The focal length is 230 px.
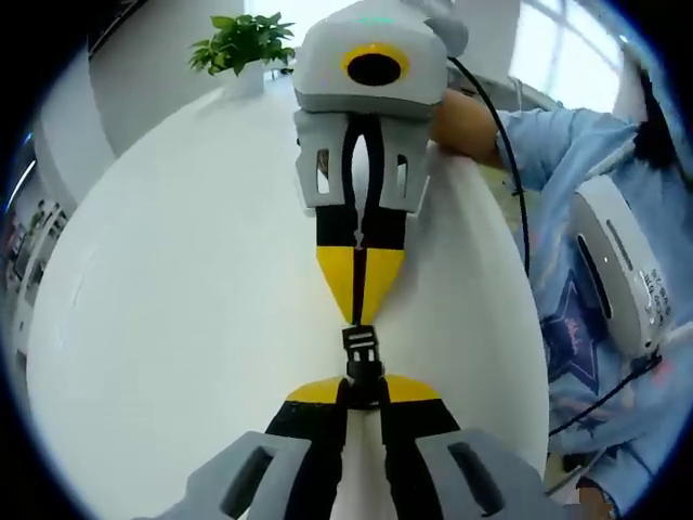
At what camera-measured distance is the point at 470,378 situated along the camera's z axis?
4.85 inches

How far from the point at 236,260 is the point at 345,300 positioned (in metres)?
0.111

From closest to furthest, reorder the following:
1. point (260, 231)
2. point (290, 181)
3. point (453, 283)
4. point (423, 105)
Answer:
point (423, 105)
point (453, 283)
point (260, 231)
point (290, 181)

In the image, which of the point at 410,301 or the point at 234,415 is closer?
the point at 234,415

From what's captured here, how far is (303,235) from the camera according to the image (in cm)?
18.2

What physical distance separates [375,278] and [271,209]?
140 mm

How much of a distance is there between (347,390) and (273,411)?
2.05 inches

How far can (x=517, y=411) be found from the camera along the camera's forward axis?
0.352 ft

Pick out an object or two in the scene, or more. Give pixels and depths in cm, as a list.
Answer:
- white table (162,303): 14.5 cm

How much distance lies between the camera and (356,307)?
0.120 m

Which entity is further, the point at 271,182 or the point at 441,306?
the point at 271,182

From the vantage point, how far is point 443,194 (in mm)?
214

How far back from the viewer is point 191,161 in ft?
0.907

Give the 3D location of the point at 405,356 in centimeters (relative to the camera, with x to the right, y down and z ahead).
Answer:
(3.0, 5.3, 13.2)

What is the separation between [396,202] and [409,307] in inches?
2.93

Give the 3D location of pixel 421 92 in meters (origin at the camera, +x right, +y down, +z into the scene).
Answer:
(0.029, -0.078, 0.075)

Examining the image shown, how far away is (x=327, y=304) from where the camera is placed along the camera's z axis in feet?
0.487

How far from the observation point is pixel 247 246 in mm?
177
